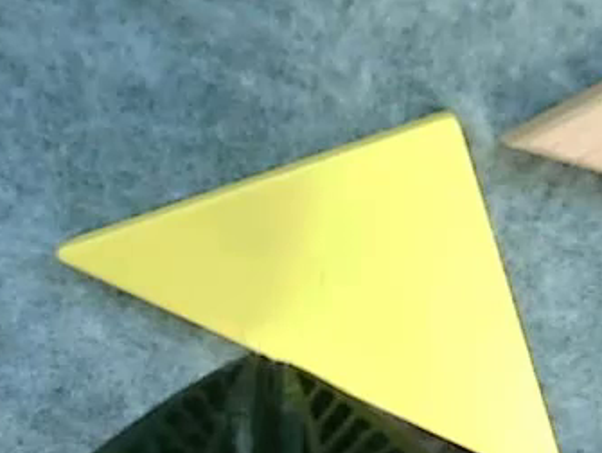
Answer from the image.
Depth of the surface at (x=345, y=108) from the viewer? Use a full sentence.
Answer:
The depth at the surface at (x=345, y=108) is 5.3 inches.
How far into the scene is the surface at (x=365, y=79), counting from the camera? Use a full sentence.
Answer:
In camera coordinates, the surface at (x=365, y=79) has a depth of 5.2 inches.
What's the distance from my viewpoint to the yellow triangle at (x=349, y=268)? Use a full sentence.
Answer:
Seen from the camera, the yellow triangle at (x=349, y=268) lies at a depth of 5.2 inches.
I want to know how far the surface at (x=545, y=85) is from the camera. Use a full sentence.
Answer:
The surface at (x=545, y=85) appears at a camera distance of 5.2 inches.
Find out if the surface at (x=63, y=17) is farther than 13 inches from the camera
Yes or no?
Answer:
No.
